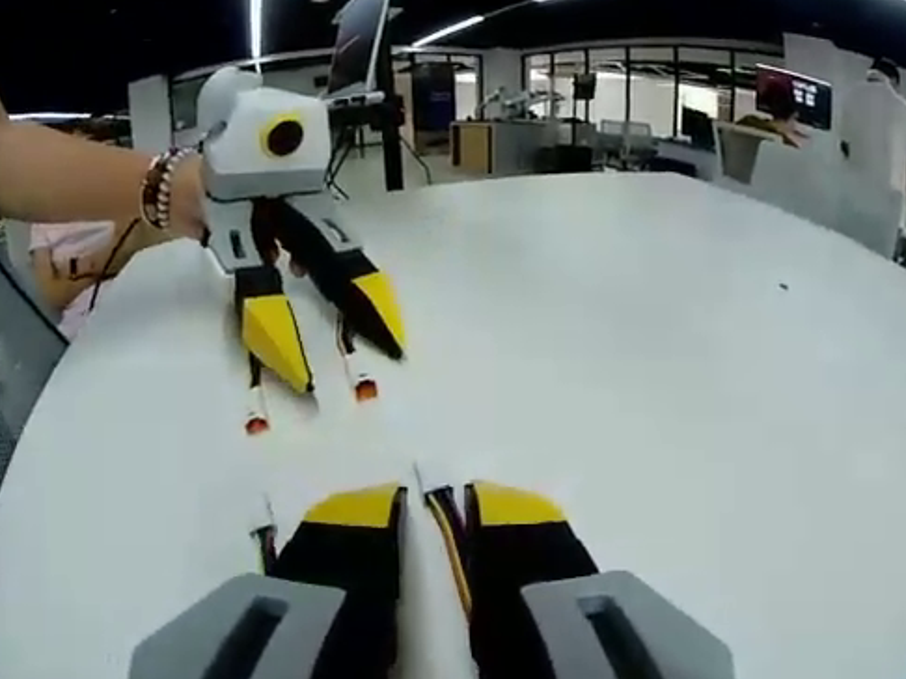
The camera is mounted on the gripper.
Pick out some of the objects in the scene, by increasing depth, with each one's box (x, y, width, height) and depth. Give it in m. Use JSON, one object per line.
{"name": "beaded bracelet", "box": [140, 147, 52, 82], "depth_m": 0.225}
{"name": "black monitor", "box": [680, 106, 34, 45], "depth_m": 3.276}
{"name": "black monitor", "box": [572, 73, 25, 28], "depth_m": 3.741}

